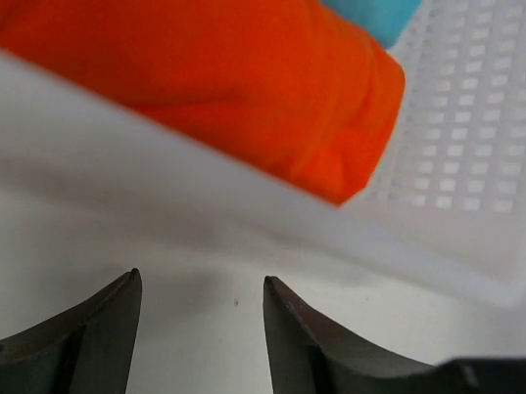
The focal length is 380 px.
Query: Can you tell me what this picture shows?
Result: A blurry close-up of a white perforated basket holding orange-red and teal cloth-like items, with two dark gripper fingers at the bottom.
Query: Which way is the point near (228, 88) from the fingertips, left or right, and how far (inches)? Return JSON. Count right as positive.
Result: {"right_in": 0.4}
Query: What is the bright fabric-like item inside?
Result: a white basket with holes
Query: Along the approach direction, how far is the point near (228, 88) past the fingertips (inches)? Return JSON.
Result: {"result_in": 2.1}
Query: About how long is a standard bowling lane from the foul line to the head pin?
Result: about 18 metres (60 feet)
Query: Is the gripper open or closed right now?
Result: The gripper is open.
